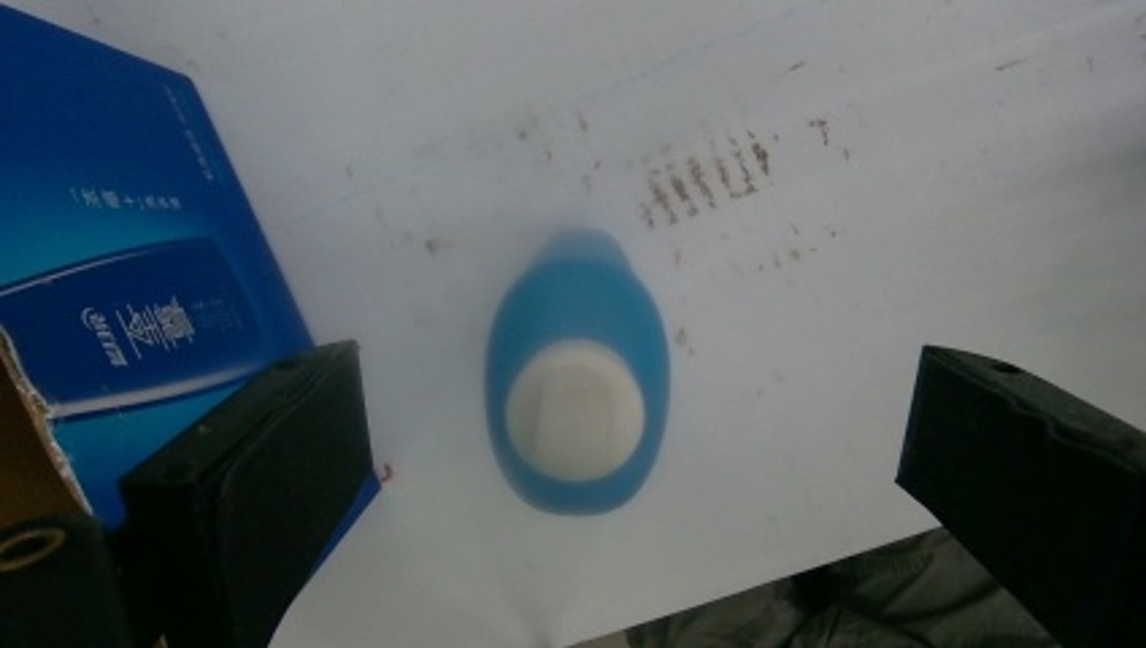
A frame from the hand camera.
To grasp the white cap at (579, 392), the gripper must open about 0.032m.
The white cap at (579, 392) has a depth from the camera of 0.136m.
